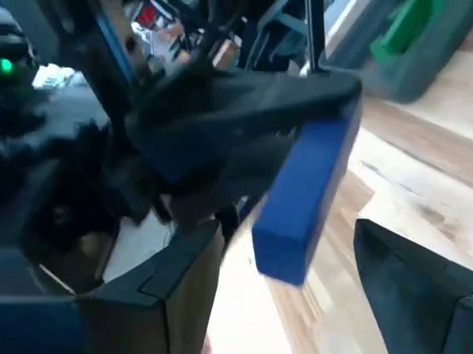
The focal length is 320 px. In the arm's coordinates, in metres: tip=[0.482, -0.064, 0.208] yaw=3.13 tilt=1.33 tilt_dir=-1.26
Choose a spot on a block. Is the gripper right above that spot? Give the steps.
Block: pixel (304, 201)
Going straight down, the gripper lands: right of the picture
Error right in the picture: about 0.019 m (measured parallel to the ground, though from here the point appears left of the landing spot)
Error up in the picture: about -0.006 m
Picture right, in the arm's axes = (cos(yaw), sin(yaw)) = (cos(3.13), sin(3.13)) = (-1.000, 0.012)
Picture up, in the arm's axes = (-sin(yaw), cos(yaw)) = (-0.012, -1.000)
Move = error right * picture right + error up * picture up = 0.019 * (-1.000, 0.012) + (-0.006) * (-0.012, -1.000) = (-0.019, 0.006) m
Target = tip + move = (0.482, -0.064) + (-0.019, 0.006) = (0.463, -0.058) m
Length of the move = sqrt((-0.019)^2 + 0.006^2) = 0.01992 m
Lined up (within 0.02 m)? 0.01992 < 0.02, so yes
